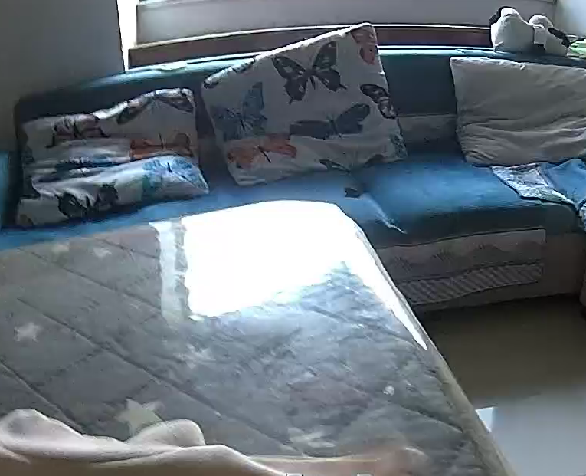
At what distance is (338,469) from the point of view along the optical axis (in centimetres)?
22.9

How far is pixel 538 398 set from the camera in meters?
1.216

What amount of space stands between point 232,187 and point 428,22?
1542 mm

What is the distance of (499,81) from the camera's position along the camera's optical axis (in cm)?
193.9

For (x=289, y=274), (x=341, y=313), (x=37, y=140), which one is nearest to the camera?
(x=341, y=313)

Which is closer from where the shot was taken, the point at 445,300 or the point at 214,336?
the point at 214,336

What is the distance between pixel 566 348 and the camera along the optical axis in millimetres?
1395

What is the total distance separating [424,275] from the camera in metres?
1.500

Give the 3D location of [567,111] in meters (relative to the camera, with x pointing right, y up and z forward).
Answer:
(0.994, 0.509, 1.914)

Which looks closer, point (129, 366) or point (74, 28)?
point (129, 366)

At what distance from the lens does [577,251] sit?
1.505 m

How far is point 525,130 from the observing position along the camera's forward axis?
6.228 feet

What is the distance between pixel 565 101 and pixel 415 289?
103.5 cm

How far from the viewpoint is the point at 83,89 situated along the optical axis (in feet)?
6.231

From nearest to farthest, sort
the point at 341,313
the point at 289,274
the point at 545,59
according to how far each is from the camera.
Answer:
the point at 341,313 → the point at 289,274 → the point at 545,59

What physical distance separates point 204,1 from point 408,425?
2605 millimetres

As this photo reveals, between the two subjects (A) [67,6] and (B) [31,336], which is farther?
(A) [67,6]

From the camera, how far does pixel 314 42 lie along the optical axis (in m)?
1.859

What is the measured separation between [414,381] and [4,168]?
1.804 metres

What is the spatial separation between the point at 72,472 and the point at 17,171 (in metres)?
1.870

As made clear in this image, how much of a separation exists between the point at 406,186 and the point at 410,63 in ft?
2.006

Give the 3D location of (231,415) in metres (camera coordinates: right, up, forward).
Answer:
(-0.031, -0.087, 0.271)

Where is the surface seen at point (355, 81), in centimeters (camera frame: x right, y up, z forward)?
(20.4, 53.6, 188.4)
